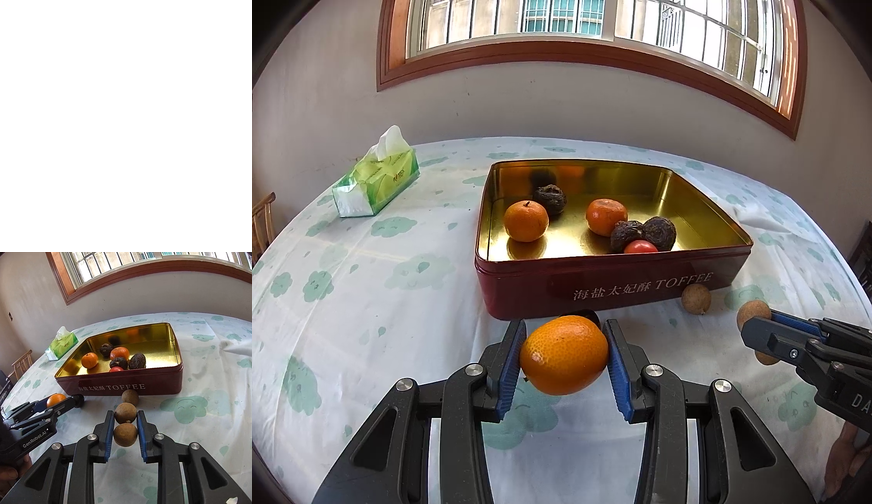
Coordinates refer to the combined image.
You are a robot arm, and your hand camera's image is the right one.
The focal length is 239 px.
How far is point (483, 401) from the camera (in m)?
0.07
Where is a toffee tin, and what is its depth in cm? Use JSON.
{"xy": [601, 284], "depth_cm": 14.9}
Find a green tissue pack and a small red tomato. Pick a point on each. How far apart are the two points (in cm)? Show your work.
Green tissue pack: pixel (378, 177), depth ≈ 23.9 cm
Small red tomato: pixel (640, 246), depth ≈ 18.5 cm
Difference in the image plane ≈ 33.5 cm
Depth difference = 23.9 - 18.5 = 5.4 cm
Total distance = √(difference in the image plane² + depth difference²) = √(33.5² + 5.4²) = 33.9 cm
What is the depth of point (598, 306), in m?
0.17
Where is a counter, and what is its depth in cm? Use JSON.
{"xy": [368, 295], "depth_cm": 15.5}
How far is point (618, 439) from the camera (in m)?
0.10
